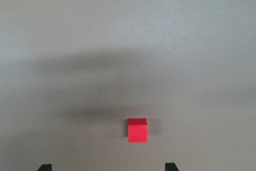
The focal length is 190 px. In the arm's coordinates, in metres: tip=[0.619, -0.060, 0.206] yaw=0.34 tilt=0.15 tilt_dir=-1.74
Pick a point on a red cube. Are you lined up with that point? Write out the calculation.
Red cube: pixel (138, 130)
Where the gripper would land: (123, 101)
Error right in the picture ≈ 0.028 m
Error up in the picture ≈ -0.046 m
Picture right, in the arm's axes = (cos(yaw), sin(yaw)) = (cos(0.34), sin(0.34)) = (0.943, 0.333)
Picture up, in the arm's axes = (-sin(yaw), cos(yaw)) = (-0.333, 0.943)
Move = error right × picture right + error up × picture up = 0.028 × (0.943, 0.333) + (-0.046) × (-0.333, 0.943) = (0.042, -0.034) m
Goal = tip + move = (0.619, -0.060) + (0.042, -0.034) = (0.661, -0.094) m
Length of the move = √(0.042² + (-0.034)²) = 0.054 m
Lined up (within 0.02 m)? 0.054 ≥ 0.02, so no
